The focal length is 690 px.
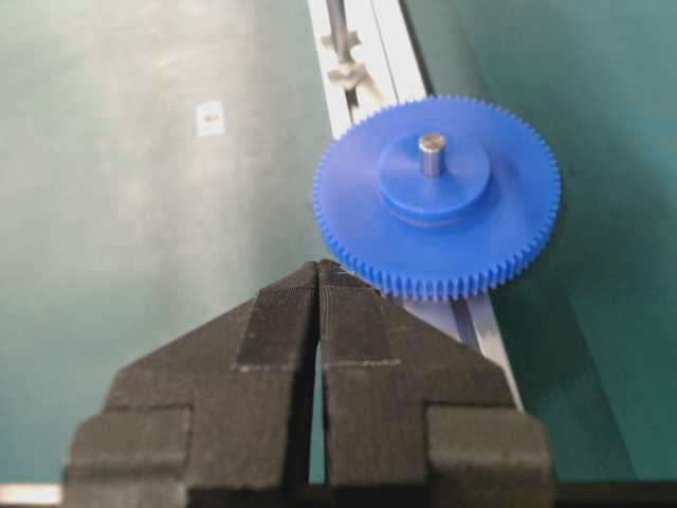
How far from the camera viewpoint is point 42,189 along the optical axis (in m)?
0.452

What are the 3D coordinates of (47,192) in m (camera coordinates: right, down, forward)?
(-0.188, -0.047, 0.450)

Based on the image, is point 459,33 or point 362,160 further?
point 459,33

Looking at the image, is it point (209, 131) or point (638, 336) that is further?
point (209, 131)

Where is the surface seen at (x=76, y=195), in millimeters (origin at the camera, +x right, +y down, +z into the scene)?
(-167, -44, 445)

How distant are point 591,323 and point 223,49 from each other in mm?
323

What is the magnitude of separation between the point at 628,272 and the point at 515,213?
89 mm

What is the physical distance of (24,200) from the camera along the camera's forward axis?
1.474 ft

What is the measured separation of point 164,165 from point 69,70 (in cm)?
14.0

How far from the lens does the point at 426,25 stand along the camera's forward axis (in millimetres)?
483

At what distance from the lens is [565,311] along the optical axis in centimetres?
34.9

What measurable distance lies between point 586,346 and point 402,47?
0.226 metres

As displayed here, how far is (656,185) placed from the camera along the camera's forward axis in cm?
38.4

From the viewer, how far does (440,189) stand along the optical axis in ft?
1.028

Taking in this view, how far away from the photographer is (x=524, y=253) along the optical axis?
0.301m

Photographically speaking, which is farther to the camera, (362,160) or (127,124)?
(127,124)

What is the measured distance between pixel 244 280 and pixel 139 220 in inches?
3.43

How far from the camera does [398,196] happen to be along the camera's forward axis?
315 mm

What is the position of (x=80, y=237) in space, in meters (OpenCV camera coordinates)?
(-0.157, -0.016, 0.425)

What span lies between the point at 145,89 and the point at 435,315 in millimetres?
281

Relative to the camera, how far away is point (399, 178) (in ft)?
1.053
